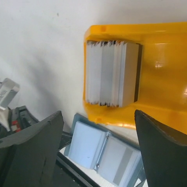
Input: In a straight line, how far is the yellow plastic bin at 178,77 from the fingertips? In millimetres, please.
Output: 139 millimeters, roughly.
